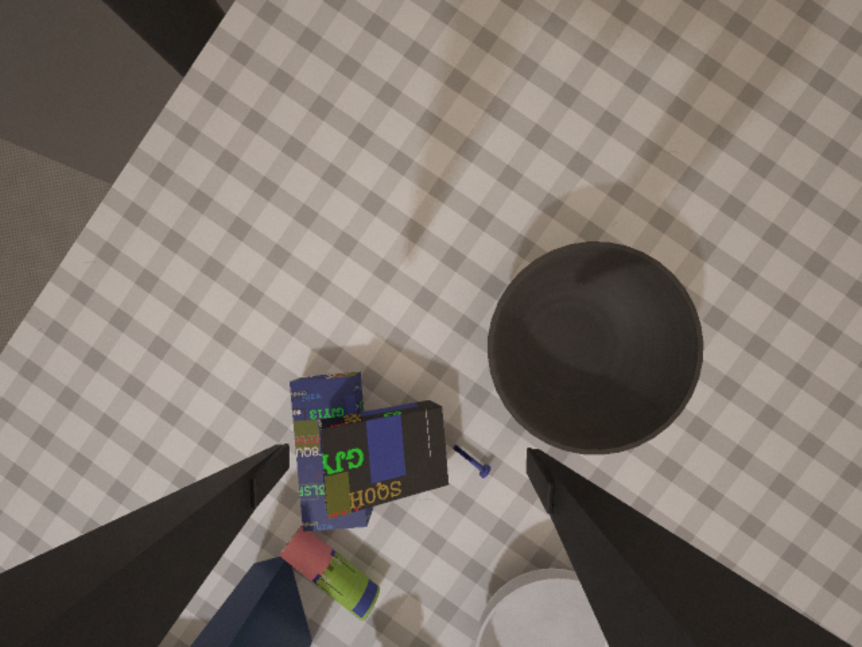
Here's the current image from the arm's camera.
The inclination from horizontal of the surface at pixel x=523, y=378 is 38°.
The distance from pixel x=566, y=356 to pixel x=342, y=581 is 8.3 inches.
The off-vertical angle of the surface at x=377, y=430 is 67°.
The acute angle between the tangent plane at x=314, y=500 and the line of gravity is 90°.
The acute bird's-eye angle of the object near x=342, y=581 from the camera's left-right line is 38°.
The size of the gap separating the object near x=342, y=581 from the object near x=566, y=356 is 6.1 inches.
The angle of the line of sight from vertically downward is 2°.
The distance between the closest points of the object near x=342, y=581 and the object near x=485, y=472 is 4.1 inches.
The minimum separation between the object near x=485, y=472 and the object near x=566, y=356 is 1.9 inches.
